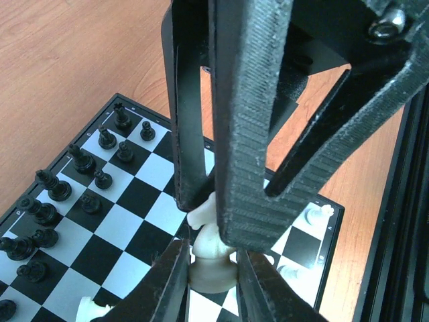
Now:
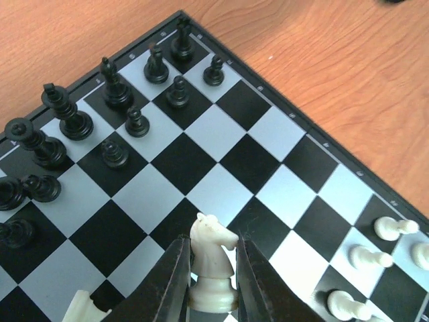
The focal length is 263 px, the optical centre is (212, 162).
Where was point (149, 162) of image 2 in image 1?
[115, 203]
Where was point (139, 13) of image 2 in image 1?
[88, 101]
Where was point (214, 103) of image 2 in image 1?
[152, 152]
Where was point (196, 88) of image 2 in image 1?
[138, 145]
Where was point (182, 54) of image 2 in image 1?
[123, 124]
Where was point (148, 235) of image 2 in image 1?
[124, 251]
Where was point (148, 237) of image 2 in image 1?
[124, 252]
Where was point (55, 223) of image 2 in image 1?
[59, 259]
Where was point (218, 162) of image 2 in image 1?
[162, 191]
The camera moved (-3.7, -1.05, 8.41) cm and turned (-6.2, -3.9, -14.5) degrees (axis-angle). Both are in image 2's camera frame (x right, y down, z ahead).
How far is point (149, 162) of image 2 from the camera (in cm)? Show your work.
Match in image 1: (115, 203)
Lens distortion: small
Without the rotation = (115, 203) rotated by (6.2, 3.9, 14.5) degrees = (132, 151)
Shift in x = 132 − 149 = -17 px
Pixels from centre = 132 − 212 = -80 px
Depth = (focal length × move right − pixels from centre × move ahead) / shift = (263 × (-3.7) − (-80) × 8.41) / (-17) = (-973.1 − (-672.8)) / (-17) = -300.3 / (-17) = 17.7 cm
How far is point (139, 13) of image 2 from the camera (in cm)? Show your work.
Match in image 1: (88, 101)
Lens distortion: small
Without the rotation = (88, 101) rotated by (6.2, 3.9, 14.5) degrees = (128, 45)
Shift in y = 45 − 13 = 32 px
Pixels from centre = 45 − 162 = -117 px
Depth = (focal length × move down − pixels from centre × move ahead) / shift = (263 × (-1.05) − (-117) × 8.41) / 32 = (-276.15 − (-983.97)) / 32 = 707.82 / 32 = 22.1 cm
